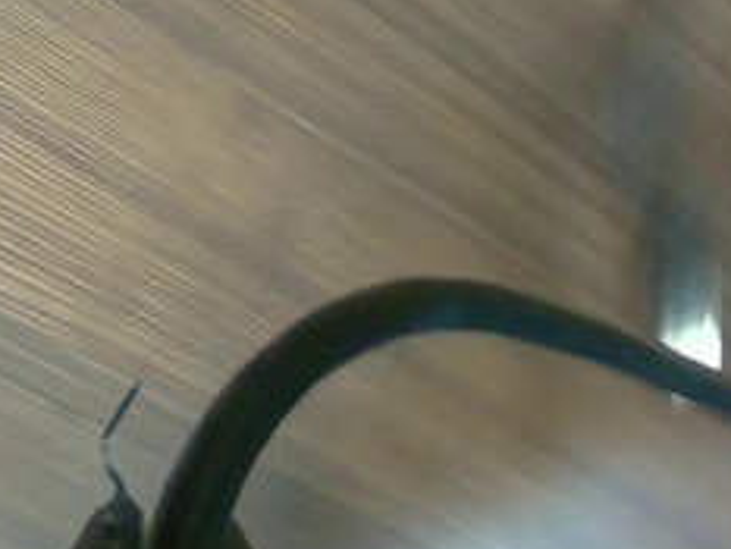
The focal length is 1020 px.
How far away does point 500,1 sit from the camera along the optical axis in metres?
0.38

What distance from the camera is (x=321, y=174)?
0.35 meters

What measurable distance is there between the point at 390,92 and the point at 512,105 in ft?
0.17

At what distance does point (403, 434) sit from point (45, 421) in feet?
0.43

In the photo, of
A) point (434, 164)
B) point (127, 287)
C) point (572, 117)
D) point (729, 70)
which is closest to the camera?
point (127, 287)

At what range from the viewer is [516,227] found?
0.39 metres

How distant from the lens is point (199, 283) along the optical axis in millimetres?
332

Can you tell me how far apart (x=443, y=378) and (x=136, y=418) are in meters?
0.12

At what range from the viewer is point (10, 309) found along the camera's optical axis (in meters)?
0.30

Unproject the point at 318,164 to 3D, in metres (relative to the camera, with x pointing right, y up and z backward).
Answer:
(-0.017, 0.038, -0.349)

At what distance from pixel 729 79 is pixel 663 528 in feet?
0.60

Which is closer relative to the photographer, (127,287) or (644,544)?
(127,287)

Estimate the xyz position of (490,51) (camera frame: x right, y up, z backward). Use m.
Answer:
(0.044, 0.081, -0.379)

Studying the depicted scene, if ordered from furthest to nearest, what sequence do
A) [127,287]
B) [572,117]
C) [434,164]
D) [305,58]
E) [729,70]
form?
[729,70], [572,117], [434,164], [305,58], [127,287]

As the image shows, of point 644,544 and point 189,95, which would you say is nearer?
point 189,95

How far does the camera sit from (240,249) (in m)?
0.34

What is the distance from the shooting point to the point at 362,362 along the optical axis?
36.6 centimetres

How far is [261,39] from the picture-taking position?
33.3 centimetres

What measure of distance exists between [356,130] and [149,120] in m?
0.07

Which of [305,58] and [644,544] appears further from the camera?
[644,544]

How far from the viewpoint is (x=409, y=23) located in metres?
0.36

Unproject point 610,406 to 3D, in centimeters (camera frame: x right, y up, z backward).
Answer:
(9.2, -5.0, -42.5)

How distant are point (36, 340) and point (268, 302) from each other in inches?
3.14
